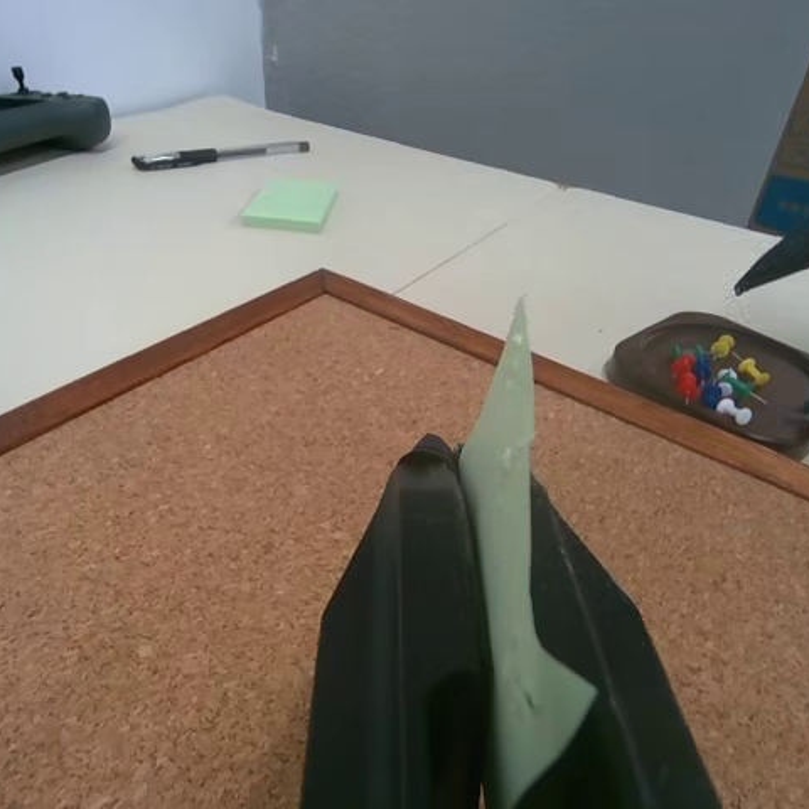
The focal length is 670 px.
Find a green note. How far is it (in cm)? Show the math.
Position in the image: (289, 203)
Endpoints: (253, 200), (330, 209)
Apparent size = sqrt((330 - 253)^2 + (209 - 200)^2) = 78 px
Actual size: about 5.4 cm
Distance from the camera = focal length * actual size / apparent size = 670 * 5.4 / 78 = 46.4 cm
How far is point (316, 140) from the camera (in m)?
0.603
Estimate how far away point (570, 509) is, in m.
0.217
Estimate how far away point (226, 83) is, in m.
0.723
